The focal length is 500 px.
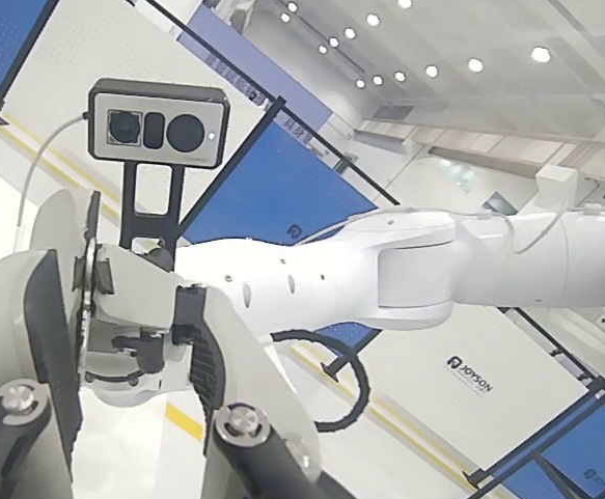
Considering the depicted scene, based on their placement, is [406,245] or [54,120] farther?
[54,120]

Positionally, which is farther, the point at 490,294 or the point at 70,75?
the point at 70,75

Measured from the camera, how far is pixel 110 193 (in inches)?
132.89

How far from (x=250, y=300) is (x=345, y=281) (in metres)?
0.09

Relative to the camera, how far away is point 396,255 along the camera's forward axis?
464 millimetres

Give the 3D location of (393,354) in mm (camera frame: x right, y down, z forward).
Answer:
(700, 826, 4172)

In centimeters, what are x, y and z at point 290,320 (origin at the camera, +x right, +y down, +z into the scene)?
(-0.9, 5.7, 41.6)

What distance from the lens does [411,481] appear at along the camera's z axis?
3465mm

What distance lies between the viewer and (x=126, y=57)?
314.4 centimetres

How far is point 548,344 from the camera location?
4.84 meters

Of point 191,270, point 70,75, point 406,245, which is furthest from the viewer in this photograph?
point 70,75

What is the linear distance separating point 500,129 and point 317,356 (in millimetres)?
4547

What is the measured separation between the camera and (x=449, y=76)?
24.439 feet

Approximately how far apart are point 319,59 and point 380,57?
79.4cm

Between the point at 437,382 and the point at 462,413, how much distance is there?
0.40m

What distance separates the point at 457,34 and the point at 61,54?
192.75 inches

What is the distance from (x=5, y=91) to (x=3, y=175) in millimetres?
922

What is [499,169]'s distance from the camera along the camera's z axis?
280.40 inches

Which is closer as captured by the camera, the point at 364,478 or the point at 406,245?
the point at 406,245

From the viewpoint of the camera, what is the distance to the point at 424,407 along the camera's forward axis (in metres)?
4.38

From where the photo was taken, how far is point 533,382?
4.44 meters

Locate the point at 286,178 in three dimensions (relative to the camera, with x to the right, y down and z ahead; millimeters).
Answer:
(-112, -479, 3581)

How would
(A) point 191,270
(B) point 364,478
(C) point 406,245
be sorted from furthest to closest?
(B) point 364,478 → (C) point 406,245 → (A) point 191,270
